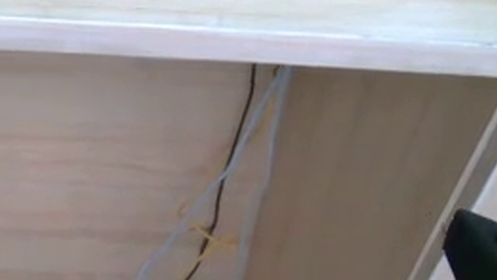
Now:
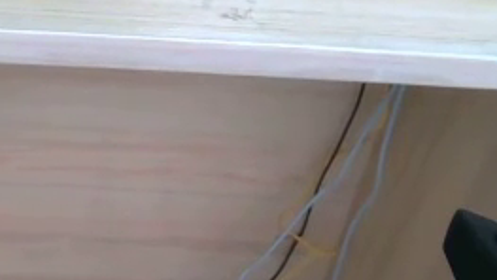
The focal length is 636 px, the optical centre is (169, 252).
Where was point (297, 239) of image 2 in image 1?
[204, 231]
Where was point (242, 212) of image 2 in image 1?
[152, 203]
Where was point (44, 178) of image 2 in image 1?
out of view
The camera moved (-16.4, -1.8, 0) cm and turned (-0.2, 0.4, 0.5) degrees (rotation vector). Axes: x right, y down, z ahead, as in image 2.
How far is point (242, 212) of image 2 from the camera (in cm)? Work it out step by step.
In image 1: (152, 203)
Lens distortion: small
Without the rotation = (152, 203) rotated by (0.2, -0.4, -0.5) degrees = (147, 201)
Shift in x = 147 − 242 = -95 px
Pixels from centre = 147 − 169 = -22 px
Depth = (focal length × move right − pixels from centre × move ahead) ÷ shift = (636 × (-16.4) − (-22) × 0) ÷ (-95) = (-10430.4 − 0) ÷ (-95) = -10430.4 ÷ (-95) = 109.8 cm
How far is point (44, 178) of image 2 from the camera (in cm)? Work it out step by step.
In image 1: out of view, so can't triangulate
Depth by eye ≈ 102.6 cm
